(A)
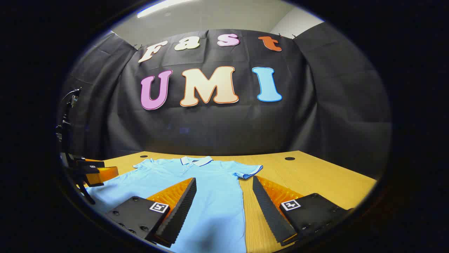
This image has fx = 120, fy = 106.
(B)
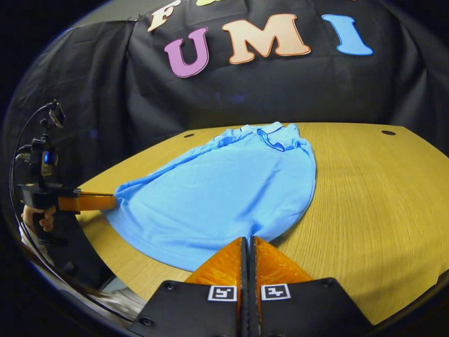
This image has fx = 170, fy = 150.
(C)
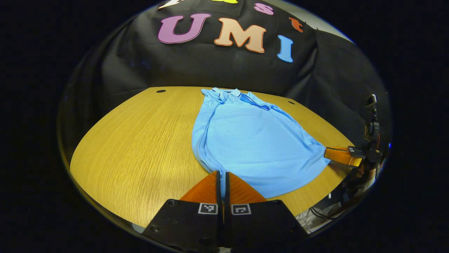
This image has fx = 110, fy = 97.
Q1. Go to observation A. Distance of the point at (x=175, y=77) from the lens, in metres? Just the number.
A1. 0.649

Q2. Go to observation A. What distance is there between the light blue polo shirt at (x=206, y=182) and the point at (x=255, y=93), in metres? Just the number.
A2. 0.627

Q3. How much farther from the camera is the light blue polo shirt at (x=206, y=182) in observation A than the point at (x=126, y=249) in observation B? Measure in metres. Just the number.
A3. 0.134

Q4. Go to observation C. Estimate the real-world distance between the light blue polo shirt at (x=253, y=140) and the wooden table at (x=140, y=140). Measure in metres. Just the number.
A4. 0.245

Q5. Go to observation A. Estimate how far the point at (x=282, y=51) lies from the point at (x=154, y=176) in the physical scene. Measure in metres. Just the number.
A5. 1.271

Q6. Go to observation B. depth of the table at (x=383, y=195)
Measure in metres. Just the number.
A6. 0.170

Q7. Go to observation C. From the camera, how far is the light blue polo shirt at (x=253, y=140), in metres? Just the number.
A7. 0.240

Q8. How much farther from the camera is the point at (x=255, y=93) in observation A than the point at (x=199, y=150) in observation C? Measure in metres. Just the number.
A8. 0.477

